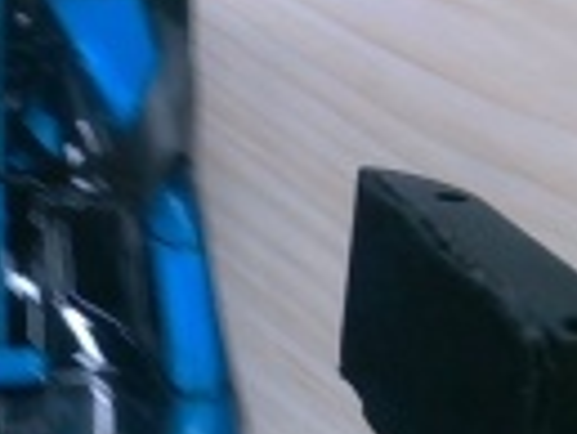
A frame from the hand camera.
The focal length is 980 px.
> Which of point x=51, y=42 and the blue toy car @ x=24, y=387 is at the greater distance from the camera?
point x=51, y=42
